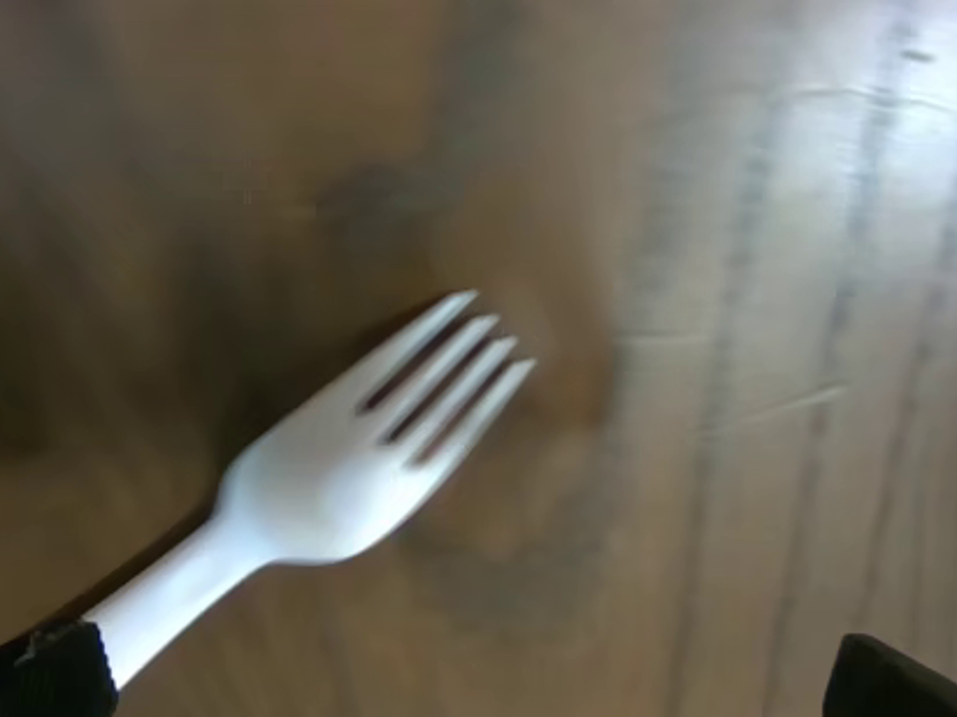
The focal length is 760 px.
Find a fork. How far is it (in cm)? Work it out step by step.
Pixel: (337, 474)
Endpoints: (260, 439), (349, 555)
Apparent size = sqrt((349 - 260)^2 + (555 - 439)^2) = 146 px
Actual size ≈ 2.4 cm
Depth = focal length * actual size / apparent size = 760 * 2.4 / 146 = 12.5 cm
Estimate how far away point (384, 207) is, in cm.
10.9
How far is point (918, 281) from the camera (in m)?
0.12
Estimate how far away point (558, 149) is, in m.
0.11
